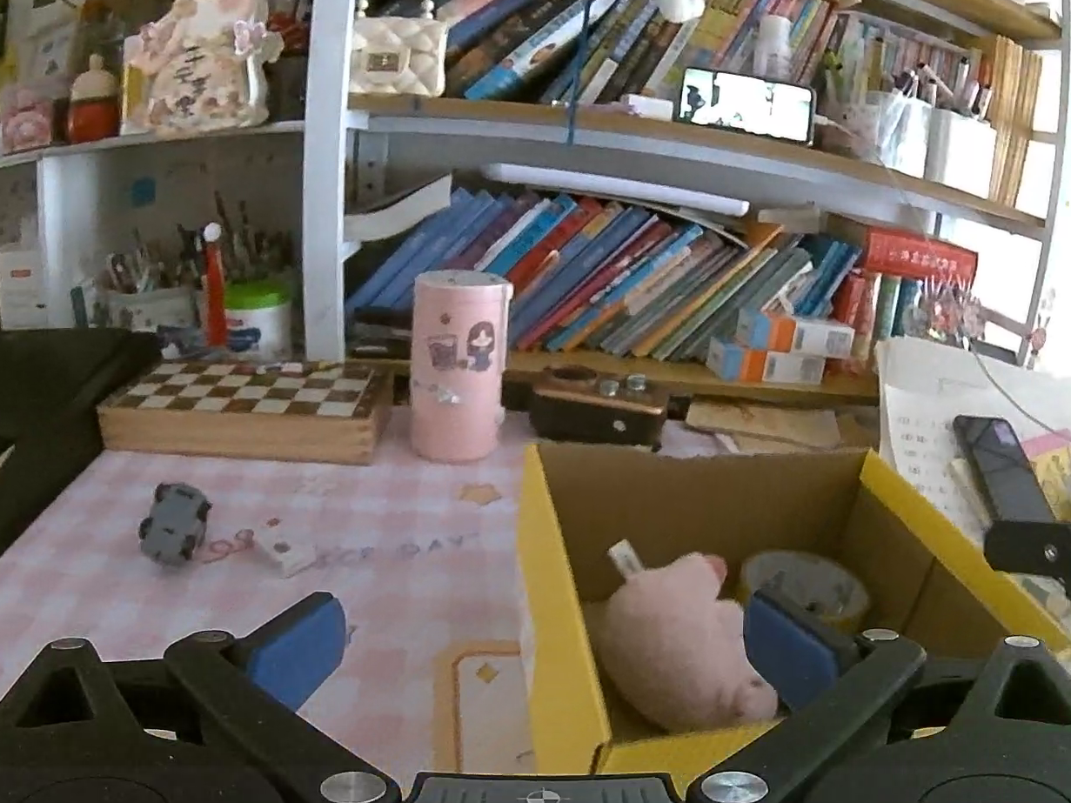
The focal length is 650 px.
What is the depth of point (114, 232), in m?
0.79
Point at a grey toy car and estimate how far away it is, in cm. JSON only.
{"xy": [172, 525], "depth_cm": 38.1}
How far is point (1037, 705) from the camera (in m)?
0.07
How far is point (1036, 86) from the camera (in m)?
0.62
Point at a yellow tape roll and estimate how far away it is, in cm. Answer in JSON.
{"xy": [806, 581], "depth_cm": 39.9}
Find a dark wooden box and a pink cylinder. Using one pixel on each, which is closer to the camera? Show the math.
Dark wooden box: at (597, 407), depth ≈ 61.4 cm
Pink cylinder: at (458, 364), depth ≈ 54.4 cm
Comparison: 54.4 < 61.4
Closer to the camera: pink cylinder
